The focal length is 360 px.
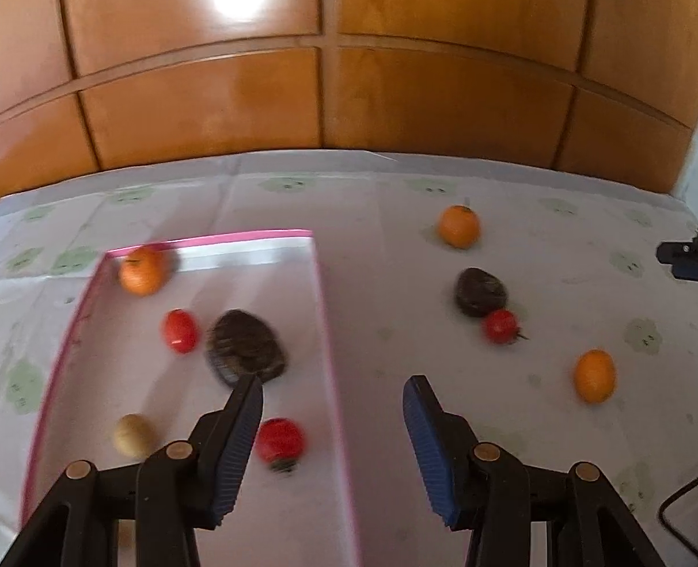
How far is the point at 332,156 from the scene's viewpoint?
1.460 ft

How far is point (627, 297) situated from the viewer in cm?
29.4

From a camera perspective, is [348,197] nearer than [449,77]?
Yes

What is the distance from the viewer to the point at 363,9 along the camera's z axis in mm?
344

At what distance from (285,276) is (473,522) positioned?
239 millimetres

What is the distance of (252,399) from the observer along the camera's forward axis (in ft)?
0.336

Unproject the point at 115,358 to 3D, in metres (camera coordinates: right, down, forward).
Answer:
(-0.170, 0.055, 0.213)

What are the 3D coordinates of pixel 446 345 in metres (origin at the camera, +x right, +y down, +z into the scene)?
(0.070, 0.044, 0.247)

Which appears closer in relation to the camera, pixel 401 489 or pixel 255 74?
pixel 401 489

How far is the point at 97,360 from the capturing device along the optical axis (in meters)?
0.210

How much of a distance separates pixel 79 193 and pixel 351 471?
1.671 feet

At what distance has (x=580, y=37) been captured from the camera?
34.6cm

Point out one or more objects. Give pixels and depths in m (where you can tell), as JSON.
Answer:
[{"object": "tomato", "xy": [501, 327], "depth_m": 0.240}, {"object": "pink tray", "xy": [322, 349]}, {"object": "dark fruit", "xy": [480, 292], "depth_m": 0.260}]

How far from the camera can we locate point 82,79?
1.148 ft

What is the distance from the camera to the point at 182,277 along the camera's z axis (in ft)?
0.903

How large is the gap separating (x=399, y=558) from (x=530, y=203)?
40.9cm

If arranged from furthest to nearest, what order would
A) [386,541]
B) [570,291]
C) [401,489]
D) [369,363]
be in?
1. [570,291]
2. [369,363]
3. [401,489]
4. [386,541]

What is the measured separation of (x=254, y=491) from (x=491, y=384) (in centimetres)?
16.7
